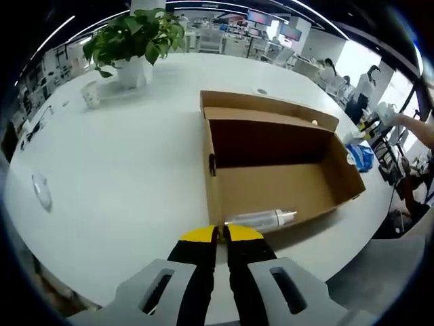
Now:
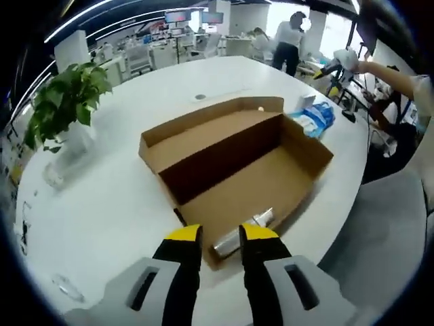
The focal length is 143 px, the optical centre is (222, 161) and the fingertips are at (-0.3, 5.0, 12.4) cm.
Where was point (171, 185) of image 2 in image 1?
[214, 141]
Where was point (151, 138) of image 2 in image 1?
[207, 99]
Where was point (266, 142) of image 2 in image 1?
[310, 153]
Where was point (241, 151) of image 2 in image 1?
[286, 148]
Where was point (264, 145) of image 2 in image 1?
[308, 154]
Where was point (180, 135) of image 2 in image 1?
[235, 109]
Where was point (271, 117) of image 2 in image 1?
[323, 130]
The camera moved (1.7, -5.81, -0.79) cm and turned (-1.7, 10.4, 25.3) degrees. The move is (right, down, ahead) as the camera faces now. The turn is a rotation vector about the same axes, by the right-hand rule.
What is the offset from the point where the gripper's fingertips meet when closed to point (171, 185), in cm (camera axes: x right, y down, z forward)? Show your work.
Same point in image 1: (214, 141)
Lens distortion: small
Without the rotation = (214, 141) rotated by (1.7, -10.4, -25.3) degrees = (179, 147)
Parallax in y = 147 - 185 = -38 px
Pixels from centre = 147 - 161 = -14 px
Depth = (focal length · move down - pixels from centre · move ahead) / parallax = (143 · (-5.81) - (-14) · (-0.79)) / (-38) = (-830.83 - 11.06) / (-38) = -841.89 / (-38) = 22.2 cm
Right of the camera ≈ -8.2 cm
Down from the camera ≈ 3.8 cm
From the fingertips = (right, down, depth) - fingertips = (-8.2, 3.8, 22.2) - (-0.3, 5.0, 12.4) = (-7.9, -1.2, 9.8) cm
Between the fingers? no
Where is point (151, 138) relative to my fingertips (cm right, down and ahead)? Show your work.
Same point in image 1: (207, 99)
Lens distortion: small
Without the rotation = (207, 99) rotated by (1.7, -10.4, -25.3) degrees = (152, 110)
Parallax in y = 110 - 138 = -28 px
Pixels from centre = 110 - 161 = -51 px
Depth = (focal length · move down - pixels from centre · move ahead) / parallax = (143 · (-5.81) - (-51) · (-0.79)) / (-28) = (-830.83 - 40.29) / (-28) = -871.12 / (-28) = 31.1 cm
Right of the camera ≈ -17.0 cm
Down from the camera ≈ -5.6 cm
From the fingertips = (right, down, depth) - fingertips = (-17.0, -5.6, 31.1) - (-0.3, 5.0, 12.4) = (-16.7, -10.6, 18.7) cm
Between the fingers? no
